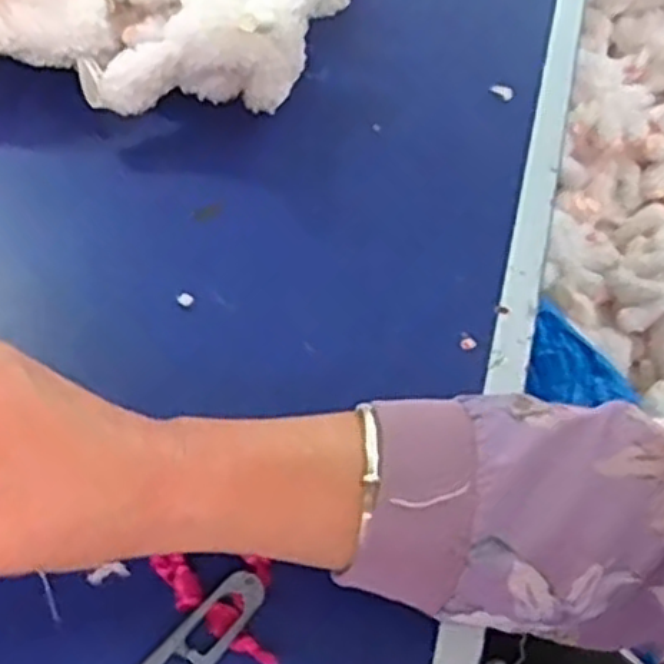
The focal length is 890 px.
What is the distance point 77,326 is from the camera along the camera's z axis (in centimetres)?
43.6

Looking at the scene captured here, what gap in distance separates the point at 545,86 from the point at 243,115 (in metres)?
0.194

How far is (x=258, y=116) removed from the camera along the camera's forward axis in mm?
533

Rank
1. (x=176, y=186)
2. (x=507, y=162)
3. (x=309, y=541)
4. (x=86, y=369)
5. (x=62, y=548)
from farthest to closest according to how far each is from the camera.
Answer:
(x=507, y=162) > (x=176, y=186) > (x=86, y=369) > (x=309, y=541) > (x=62, y=548)

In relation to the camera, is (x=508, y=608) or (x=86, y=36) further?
(x=86, y=36)

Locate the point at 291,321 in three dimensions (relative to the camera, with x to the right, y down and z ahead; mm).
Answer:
(-22, -6, 456)

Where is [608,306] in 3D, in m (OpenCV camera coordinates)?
(0.296, -0.027, 1.001)

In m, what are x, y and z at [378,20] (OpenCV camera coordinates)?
(0.030, -0.209, 0.608)

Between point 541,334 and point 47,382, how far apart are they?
54.9 cm

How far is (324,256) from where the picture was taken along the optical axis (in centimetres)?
48.6

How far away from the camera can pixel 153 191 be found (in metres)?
0.483

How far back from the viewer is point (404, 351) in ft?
1.485

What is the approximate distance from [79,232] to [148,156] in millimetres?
65

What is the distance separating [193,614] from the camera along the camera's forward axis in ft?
1.186

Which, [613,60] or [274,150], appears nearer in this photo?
[274,150]

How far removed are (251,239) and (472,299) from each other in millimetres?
122

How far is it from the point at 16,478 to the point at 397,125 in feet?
1.144

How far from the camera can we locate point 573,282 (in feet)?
3.338

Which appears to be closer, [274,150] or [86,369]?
[86,369]

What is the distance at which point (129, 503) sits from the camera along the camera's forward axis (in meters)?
0.305

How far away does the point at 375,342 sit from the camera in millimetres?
455

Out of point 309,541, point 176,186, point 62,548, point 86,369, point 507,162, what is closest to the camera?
point 62,548

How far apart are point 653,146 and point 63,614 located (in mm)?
933
